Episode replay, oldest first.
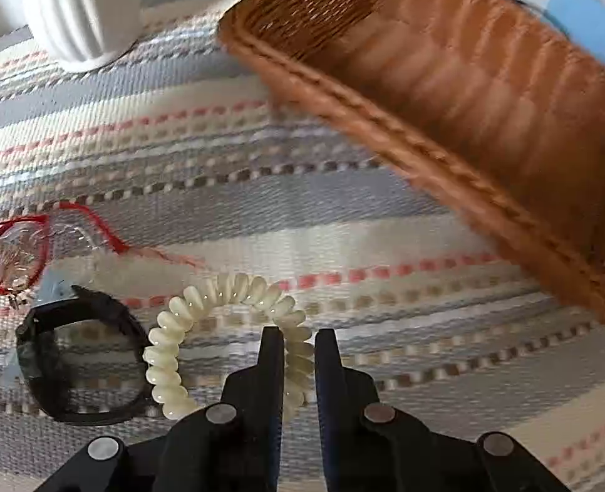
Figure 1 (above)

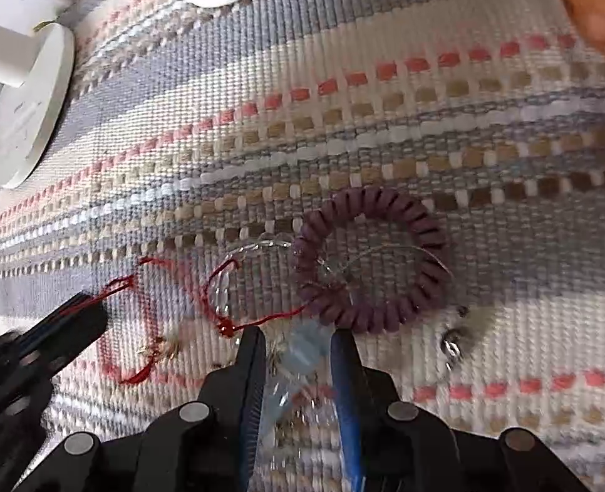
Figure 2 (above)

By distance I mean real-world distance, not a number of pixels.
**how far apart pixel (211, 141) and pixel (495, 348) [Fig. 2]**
around 15.2 cm

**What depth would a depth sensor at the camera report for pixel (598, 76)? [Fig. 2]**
around 10.4 cm

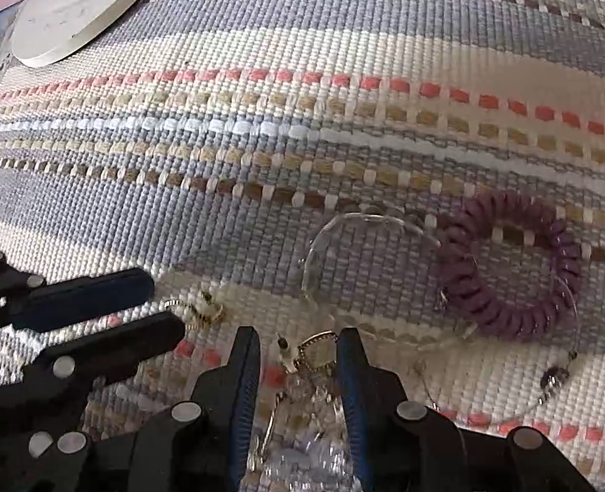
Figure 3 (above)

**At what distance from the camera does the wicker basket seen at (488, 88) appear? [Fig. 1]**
around 24.9 cm

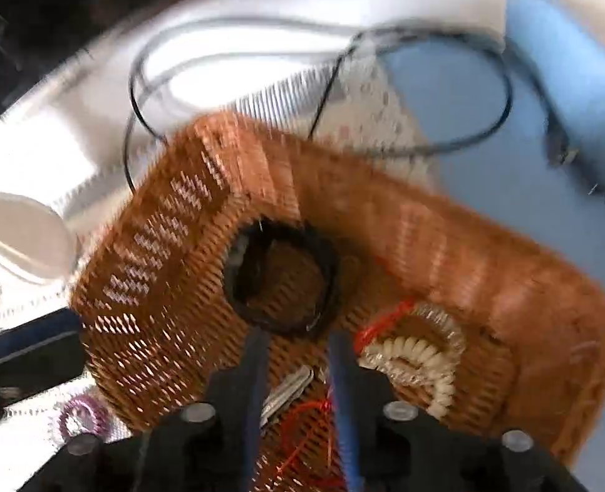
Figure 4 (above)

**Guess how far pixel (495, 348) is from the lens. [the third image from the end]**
around 11.8 cm

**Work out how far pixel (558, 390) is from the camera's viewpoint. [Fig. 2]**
around 10.7 cm

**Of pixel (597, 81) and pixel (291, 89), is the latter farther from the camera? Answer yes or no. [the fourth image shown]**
yes

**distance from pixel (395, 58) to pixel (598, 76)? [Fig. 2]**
around 8.5 cm

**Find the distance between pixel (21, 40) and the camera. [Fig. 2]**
around 24.9 cm

